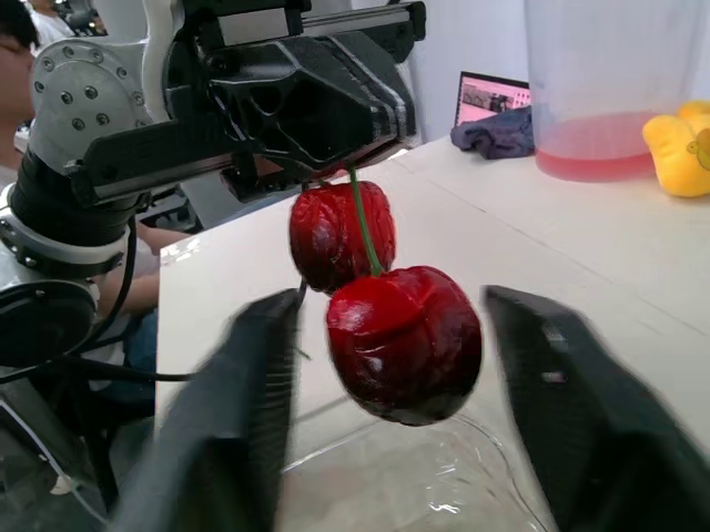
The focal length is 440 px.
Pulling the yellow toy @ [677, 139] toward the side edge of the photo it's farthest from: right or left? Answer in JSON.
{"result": "left"}
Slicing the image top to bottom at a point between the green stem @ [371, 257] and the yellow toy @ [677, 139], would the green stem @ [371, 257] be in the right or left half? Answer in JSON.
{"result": "left"}
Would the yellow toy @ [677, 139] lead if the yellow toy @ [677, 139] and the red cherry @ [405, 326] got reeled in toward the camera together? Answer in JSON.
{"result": "no"}
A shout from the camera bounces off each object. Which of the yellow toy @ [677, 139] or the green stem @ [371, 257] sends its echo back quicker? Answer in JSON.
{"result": "the green stem"}
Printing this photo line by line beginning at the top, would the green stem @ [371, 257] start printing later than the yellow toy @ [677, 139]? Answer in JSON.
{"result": "yes"}
